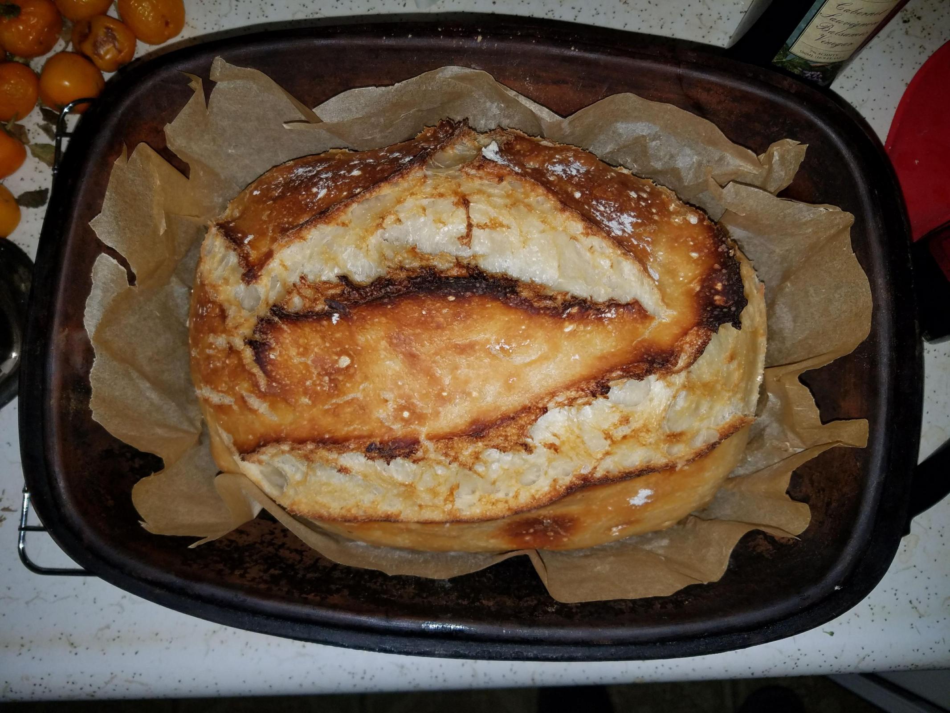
The real-world width of the orange cherry tomato seen at (103,42) is close to 31 mm.
The Euclidean distance from the parchment paper liner seen at (382,121) to the orange cherry tomato seen at (103,42) measures 148 mm.
